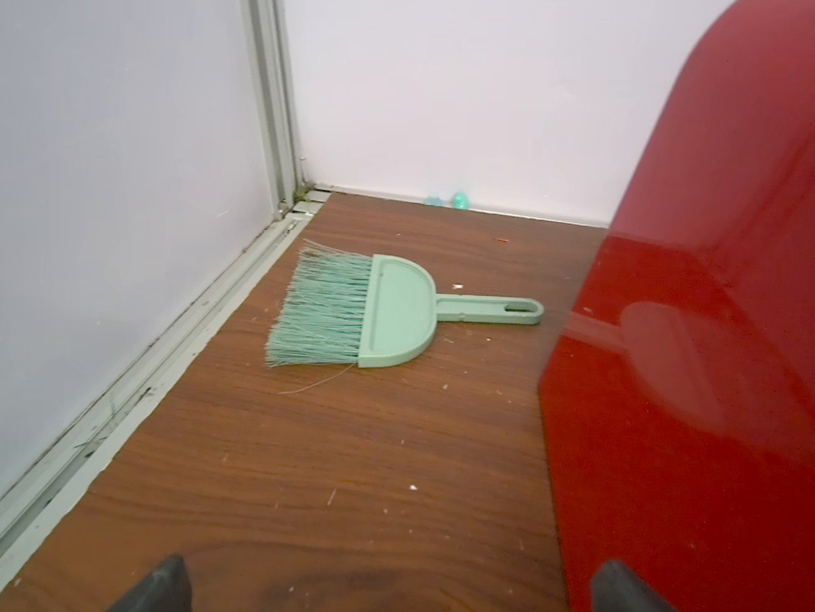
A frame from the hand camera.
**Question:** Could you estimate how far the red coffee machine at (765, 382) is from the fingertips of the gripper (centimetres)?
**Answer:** Roughly 10 centimeters

